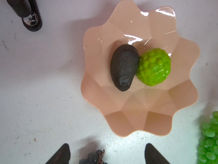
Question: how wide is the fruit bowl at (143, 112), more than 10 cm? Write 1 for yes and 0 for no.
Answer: 1

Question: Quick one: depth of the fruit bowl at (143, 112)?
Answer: about 24.7 cm

